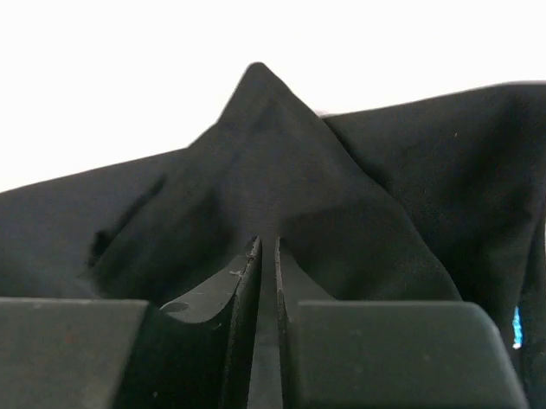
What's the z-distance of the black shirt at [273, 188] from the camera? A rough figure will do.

Approx. 16 centimetres.

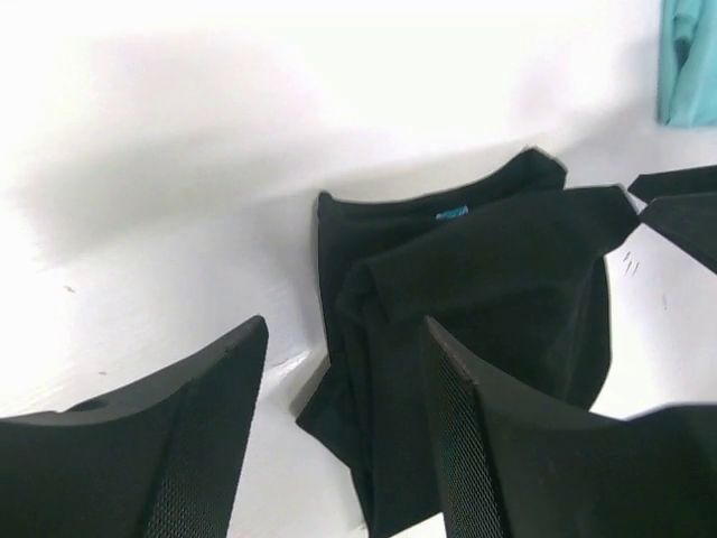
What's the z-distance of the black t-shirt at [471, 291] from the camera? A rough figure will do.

Approx. 21 centimetres.

